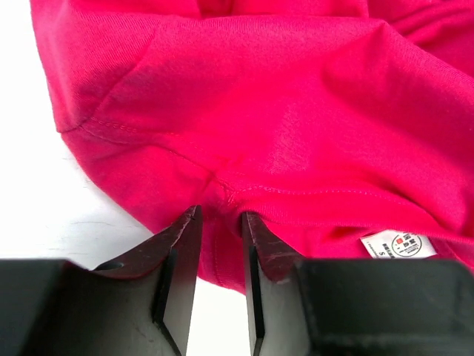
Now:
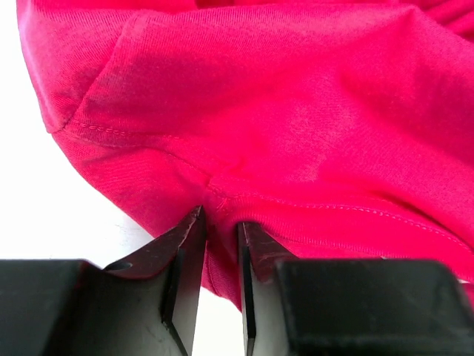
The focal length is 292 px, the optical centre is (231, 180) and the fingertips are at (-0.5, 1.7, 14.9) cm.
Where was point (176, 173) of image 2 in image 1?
[176, 170]
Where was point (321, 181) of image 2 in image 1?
[313, 169]
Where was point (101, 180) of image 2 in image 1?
[106, 177]
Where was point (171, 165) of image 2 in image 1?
[171, 162]
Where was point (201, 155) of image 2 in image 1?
[200, 151]
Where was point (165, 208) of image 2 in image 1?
[162, 203]
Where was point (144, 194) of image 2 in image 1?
[142, 190]
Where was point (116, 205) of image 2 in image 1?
[117, 201]
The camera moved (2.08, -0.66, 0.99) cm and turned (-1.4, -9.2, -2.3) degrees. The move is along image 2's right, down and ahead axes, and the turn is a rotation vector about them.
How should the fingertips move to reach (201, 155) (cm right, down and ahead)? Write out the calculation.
Match in image 1: (200, 151)
Lens distortion: small
With the camera's turn undone = (200, 151) rotated by (1.4, 9.2, 2.3) degrees = (248, 144)
Shift in x = 248 − 201 = 47 px
Pixels from centre = 248 − 231 = 17 px
Depth = (focal length × move right − pixels from centre × move ahead) ÷ shift = (292 × 2.08 − 17 × 0.99) ÷ 47 = (607.36 − 16.83) ÷ 47 = 590.53 ÷ 47 = 12.6 cm
Right of the camera = (x − centre x) × depth ÷ focal length = (201 − 231) × 12.6 ÷ 292 = -1.3 cm
Down from the camera = (y − centre y) × depth ÷ focal length = (155 − 180) × 12.6 ÷ 292 = -1.1 cm
From the fingertips = (right, down, depth) − fingertips = (-1.3, -1.1, 12.6) − (-0.5, 1.7, 14.9) = (-0.8, -2.8, -2.3) cm
If I closed now, would that point be between the fingertips? no
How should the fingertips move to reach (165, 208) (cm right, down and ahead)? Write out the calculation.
Match in image 1: (162, 203)
Lens distortion: small
With the camera's turn undone = (162, 203) rotated by (1.4, 9.2, 2.3) degrees = (209, 194)
Shift in x = 209 − 165 = 44 px
Pixels from centre = 209 − 231 = -22 px
Depth = (focal length × move right − pixels from centre × move ahead) ÷ shift = (292 × 2.08 − (-22) × 0.99) ÷ 44 = (607.36 − (-21.78)) ÷ 44 = 629.14 ÷ 44 = 14.3 cm
Right of the camera = (x − centre x) × depth ÷ focal length = (165 − 231) × 14.3 ÷ 292 = -3.2 cm
Down from the camera = (y − centre y) × depth ÷ focal length = (208 − 180) × 14.3 ÷ 292 = 1.4 cm
From the fingertips = (right, down, depth) − fingertips = (-3.2, 1.4, 14.3) − (-0.5, 1.7, 14.9) = (-2.7, -0.3, -0.6) cm
If I closed now, would that point be between the fingertips? maybe
